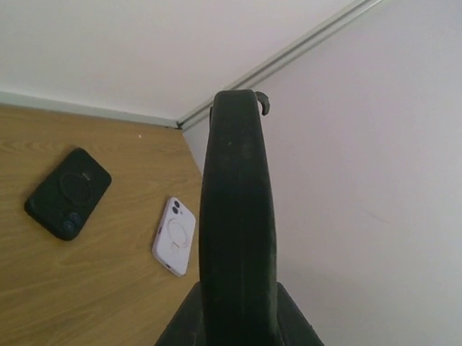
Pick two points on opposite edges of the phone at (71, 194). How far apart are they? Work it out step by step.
Physical span ≈ 7.6 cm
Edge pixels: (48, 175), (92, 211)
Apparent span = sqrt((92 - 48)^2 + (211 - 175)^2) = 57 px
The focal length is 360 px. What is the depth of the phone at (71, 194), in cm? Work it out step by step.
Distance from the camera = focal length * physical span / apparent span = 360 * 7.6 / 57 = 48.0 cm
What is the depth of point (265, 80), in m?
0.858
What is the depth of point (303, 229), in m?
0.843
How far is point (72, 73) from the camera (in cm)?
53.0
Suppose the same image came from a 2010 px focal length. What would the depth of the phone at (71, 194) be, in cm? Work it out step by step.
Distance from the camera = focal length * physical span / apparent span = 2010 * 7.6 / 57 = 268.0 cm
